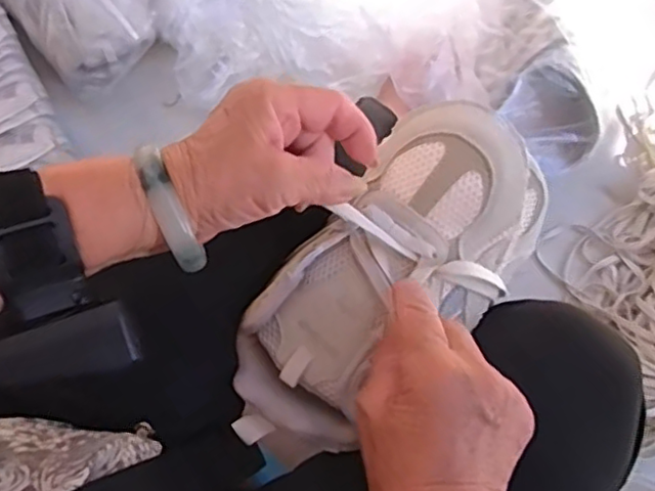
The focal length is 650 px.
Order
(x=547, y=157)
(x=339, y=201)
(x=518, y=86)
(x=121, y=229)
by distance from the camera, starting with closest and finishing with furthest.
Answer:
(x=121, y=229) → (x=339, y=201) → (x=518, y=86) → (x=547, y=157)

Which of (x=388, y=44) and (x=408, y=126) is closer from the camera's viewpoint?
(x=408, y=126)

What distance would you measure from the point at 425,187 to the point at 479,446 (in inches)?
5.79

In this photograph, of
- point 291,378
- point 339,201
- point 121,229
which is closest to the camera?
point 121,229

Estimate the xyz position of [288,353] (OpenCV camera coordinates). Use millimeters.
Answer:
(-23, 62, 377)

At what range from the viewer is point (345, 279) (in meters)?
0.381

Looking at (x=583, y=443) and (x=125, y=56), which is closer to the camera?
(x=583, y=443)

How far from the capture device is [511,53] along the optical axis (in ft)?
2.349

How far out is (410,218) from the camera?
0.374 meters

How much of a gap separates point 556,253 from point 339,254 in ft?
1.626

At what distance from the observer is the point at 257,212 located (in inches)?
12.02

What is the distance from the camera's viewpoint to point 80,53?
0.765 m

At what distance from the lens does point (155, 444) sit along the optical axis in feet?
1.082

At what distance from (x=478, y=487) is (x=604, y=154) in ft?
2.179

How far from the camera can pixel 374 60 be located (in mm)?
789

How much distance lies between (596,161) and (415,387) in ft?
2.160

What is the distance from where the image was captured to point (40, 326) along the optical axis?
286 mm

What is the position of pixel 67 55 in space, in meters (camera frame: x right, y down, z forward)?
(-0.310, -0.226, 0.768)

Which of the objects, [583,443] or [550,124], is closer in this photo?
[583,443]

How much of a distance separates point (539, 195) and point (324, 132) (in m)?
0.194

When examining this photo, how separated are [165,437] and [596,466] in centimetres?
24.8

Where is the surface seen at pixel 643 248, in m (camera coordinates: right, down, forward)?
(0.379, 0.003, 0.798)

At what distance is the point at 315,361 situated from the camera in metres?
0.373
